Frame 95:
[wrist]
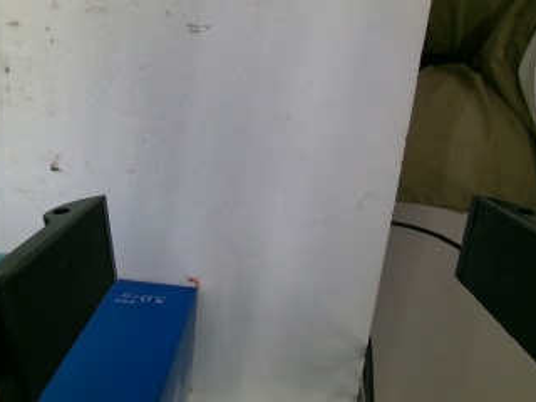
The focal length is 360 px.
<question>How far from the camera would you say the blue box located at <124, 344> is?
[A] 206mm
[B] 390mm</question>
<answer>A</answer>
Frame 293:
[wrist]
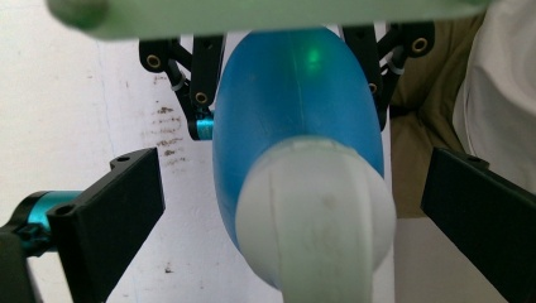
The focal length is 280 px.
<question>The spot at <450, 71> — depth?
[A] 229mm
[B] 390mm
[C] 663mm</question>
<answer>B</answer>
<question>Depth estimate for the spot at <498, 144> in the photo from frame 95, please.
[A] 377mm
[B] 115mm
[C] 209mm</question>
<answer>A</answer>
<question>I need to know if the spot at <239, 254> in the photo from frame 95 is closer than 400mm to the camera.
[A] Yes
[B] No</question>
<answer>A</answer>
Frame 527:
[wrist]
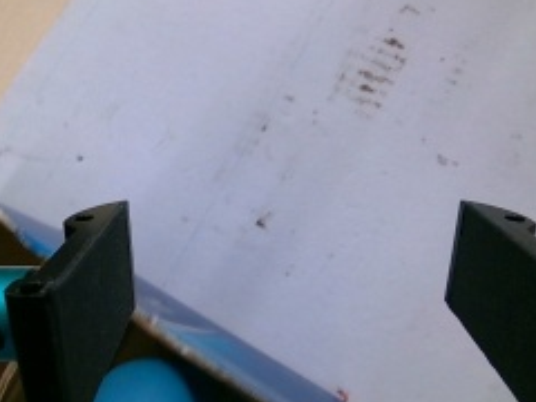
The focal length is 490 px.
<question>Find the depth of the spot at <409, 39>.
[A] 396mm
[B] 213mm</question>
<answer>A</answer>
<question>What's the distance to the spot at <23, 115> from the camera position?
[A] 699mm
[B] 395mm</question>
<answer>B</answer>
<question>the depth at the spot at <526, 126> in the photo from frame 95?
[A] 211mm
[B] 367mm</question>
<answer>B</answer>
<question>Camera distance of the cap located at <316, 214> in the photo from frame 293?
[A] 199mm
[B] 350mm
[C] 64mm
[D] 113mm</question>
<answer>C</answer>
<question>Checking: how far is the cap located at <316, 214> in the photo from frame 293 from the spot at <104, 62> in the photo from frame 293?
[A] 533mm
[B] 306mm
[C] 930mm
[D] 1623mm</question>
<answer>B</answer>
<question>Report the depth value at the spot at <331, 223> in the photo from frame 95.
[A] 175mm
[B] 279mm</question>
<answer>B</answer>
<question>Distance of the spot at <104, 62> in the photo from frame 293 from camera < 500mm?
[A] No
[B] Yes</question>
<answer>B</answer>
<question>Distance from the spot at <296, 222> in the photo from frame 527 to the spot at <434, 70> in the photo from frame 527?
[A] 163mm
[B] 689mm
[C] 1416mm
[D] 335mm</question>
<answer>A</answer>
